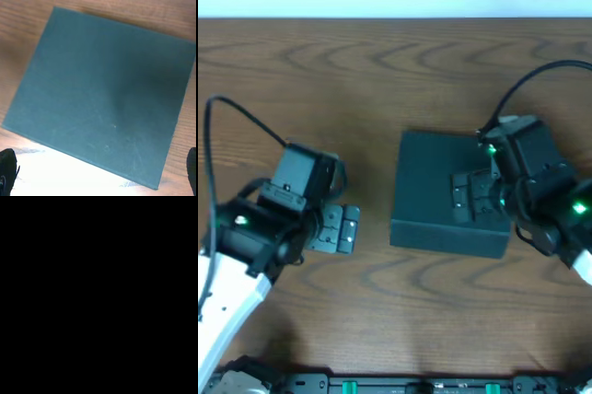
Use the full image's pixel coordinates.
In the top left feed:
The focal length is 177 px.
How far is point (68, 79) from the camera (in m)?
0.227
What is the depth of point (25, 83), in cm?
23.4
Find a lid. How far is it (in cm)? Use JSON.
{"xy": [101, 92], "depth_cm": 22.0}
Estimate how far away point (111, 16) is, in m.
0.319
